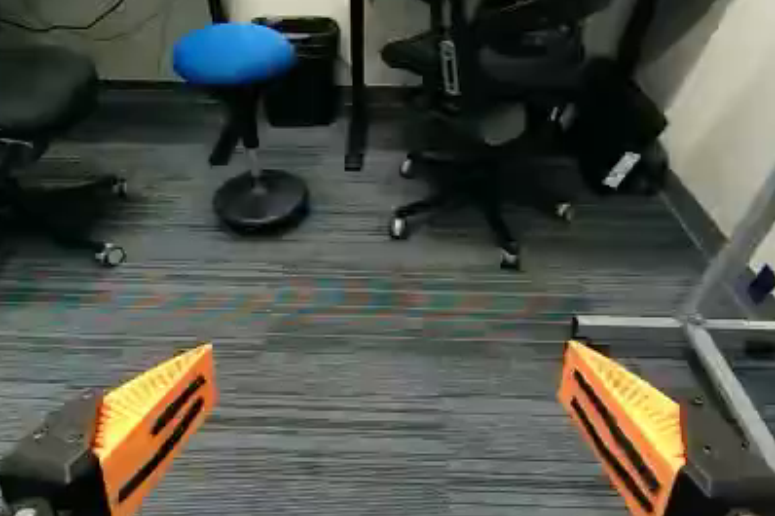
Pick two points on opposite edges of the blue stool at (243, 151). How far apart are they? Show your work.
Actual size ≈ 59.7 cm
Edges: (231, 25), (251, 232)
Size in the image = √((251 - 231)² + (232 - 25)²) = 208 px
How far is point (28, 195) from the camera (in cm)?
152.4
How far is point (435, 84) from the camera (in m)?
1.29
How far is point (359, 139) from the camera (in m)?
1.93
